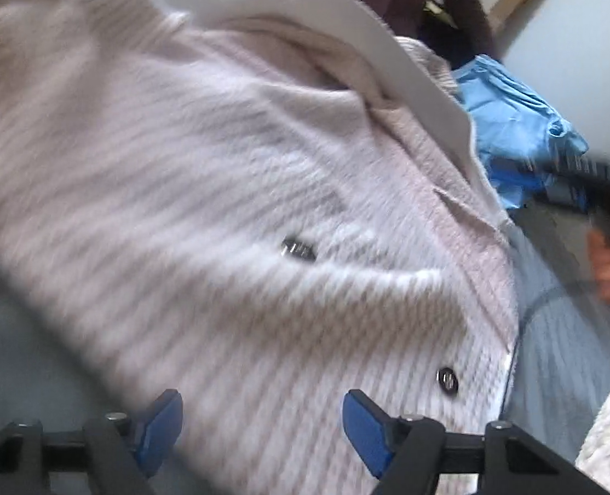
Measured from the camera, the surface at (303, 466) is 19.9 centimetres away.
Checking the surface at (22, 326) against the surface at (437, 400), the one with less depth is the surface at (22, 326).
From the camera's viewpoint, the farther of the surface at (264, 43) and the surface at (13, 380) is the surface at (264, 43).
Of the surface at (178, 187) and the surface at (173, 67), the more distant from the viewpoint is the surface at (173, 67).
